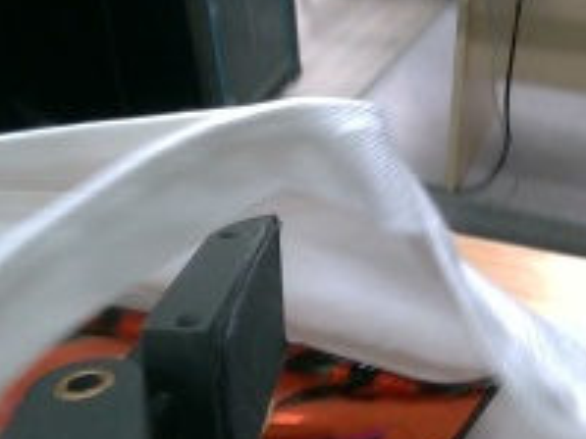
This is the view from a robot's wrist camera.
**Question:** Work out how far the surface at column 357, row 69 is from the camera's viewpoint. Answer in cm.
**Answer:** Around 241.0 centimeters.

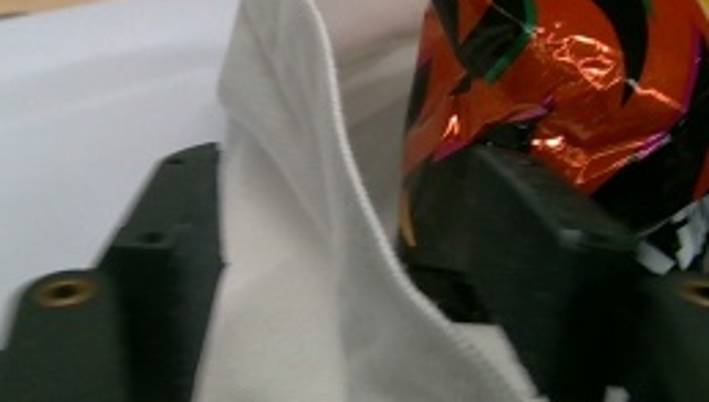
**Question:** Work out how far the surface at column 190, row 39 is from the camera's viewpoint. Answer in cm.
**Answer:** Around 34.0 centimeters.

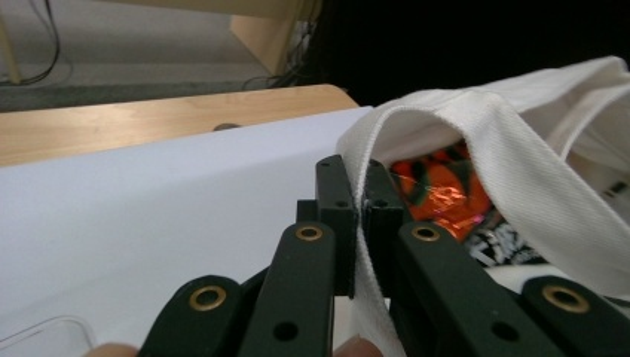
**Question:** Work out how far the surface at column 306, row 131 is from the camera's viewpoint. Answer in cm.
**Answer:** Around 40.6 centimeters.

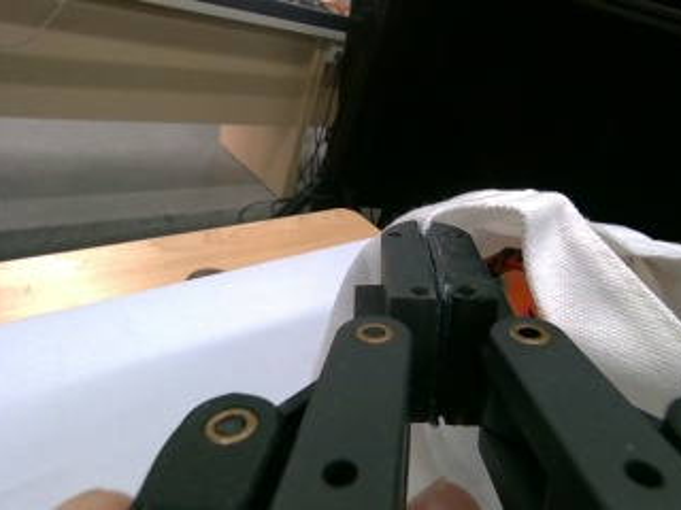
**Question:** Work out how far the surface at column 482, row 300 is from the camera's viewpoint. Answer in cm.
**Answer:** Around 8.2 centimeters.

